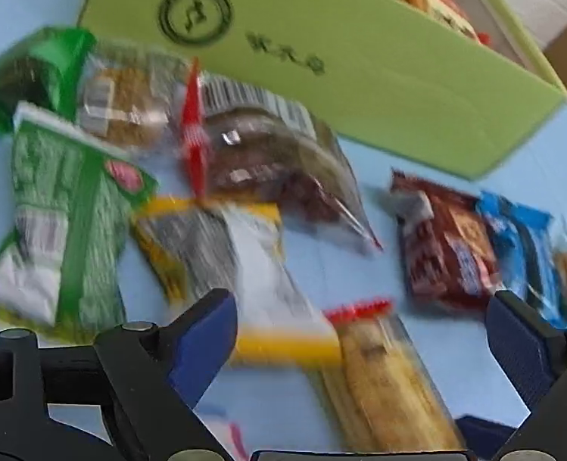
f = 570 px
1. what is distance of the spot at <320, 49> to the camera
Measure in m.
about 0.273 m
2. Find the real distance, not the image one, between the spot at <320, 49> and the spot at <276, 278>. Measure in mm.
about 135 mm
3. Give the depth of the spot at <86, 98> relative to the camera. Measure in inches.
about 8.4 in
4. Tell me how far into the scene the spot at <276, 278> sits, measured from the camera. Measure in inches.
about 7.6 in
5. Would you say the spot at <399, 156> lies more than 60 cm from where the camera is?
nope
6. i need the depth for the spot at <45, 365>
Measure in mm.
about 91 mm
